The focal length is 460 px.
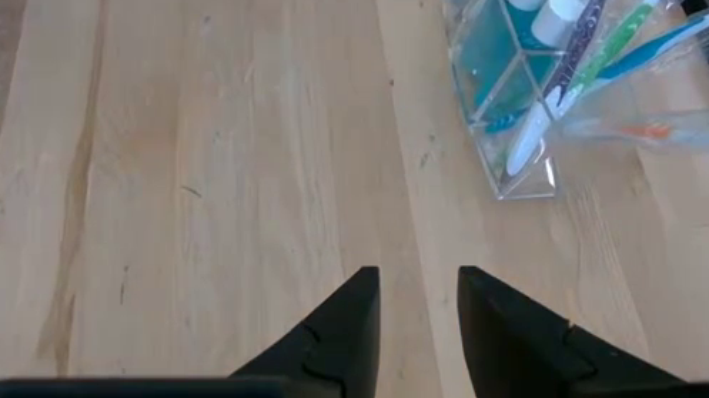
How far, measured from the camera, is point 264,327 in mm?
251

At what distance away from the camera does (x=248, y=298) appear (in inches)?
10.04

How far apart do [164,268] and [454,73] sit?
0.780ft

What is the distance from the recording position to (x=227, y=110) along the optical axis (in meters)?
0.30

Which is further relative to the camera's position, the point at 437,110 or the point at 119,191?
the point at 437,110

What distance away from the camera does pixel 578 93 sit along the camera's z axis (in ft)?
0.88

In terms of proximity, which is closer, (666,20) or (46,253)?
(46,253)

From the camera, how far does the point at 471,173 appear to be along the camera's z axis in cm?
31.1

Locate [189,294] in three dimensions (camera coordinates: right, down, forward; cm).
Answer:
(-8.9, 5.1, 25.1)

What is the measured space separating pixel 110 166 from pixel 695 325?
0.38m

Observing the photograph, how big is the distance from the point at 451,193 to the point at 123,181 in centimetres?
19.9

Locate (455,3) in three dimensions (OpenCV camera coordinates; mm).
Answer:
(81, -157, 368)

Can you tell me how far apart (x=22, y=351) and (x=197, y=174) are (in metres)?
0.12

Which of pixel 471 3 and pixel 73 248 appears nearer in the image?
pixel 73 248

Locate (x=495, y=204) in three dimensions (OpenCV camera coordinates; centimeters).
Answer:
(9.4, 0.4, 30.4)

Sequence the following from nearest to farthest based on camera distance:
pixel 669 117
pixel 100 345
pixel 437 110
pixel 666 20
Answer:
pixel 669 117 → pixel 100 345 → pixel 437 110 → pixel 666 20

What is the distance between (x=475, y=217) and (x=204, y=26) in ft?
0.74

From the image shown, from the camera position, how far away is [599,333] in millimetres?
281

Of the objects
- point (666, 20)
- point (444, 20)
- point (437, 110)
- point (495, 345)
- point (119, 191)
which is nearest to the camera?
point (495, 345)

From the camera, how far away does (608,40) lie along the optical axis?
251 millimetres

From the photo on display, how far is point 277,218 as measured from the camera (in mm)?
276

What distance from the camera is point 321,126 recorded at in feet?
1.00

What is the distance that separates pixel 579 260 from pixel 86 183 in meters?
0.31
